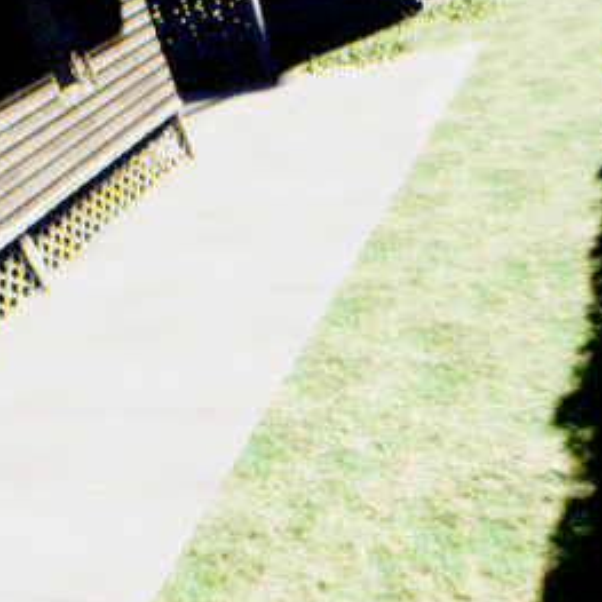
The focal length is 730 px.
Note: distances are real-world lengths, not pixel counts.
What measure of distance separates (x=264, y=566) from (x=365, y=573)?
858 millimetres

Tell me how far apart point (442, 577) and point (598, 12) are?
15.4m

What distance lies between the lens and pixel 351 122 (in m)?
14.9

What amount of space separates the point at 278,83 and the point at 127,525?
1442cm

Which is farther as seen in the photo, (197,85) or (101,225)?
(197,85)

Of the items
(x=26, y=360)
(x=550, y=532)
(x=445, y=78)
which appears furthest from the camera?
(x=445, y=78)

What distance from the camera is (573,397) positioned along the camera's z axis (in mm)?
6418

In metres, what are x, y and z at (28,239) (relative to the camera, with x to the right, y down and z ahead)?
(-3.98, -0.80, 11.44)

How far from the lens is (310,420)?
23.5 ft

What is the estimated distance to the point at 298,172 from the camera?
1332 centimetres

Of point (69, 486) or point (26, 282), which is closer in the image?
point (69, 486)

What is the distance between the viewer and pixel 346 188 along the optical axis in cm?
1211

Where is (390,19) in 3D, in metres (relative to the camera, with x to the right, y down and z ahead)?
(2.50, -7.36, 21.62)

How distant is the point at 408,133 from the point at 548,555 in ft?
31.9

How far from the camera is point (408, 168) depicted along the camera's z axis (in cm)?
1216

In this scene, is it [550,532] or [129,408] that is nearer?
[550,532]

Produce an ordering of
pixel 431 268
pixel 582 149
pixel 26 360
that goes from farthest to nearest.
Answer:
pixel 582 149, pixel 26 360, pixel 431 268

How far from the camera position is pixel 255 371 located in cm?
818

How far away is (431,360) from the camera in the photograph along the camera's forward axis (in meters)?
7.49

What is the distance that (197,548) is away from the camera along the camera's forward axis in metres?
6.02

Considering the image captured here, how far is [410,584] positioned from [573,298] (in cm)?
399

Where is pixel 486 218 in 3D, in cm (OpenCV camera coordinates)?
(247, -102, 993)

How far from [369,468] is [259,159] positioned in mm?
9214
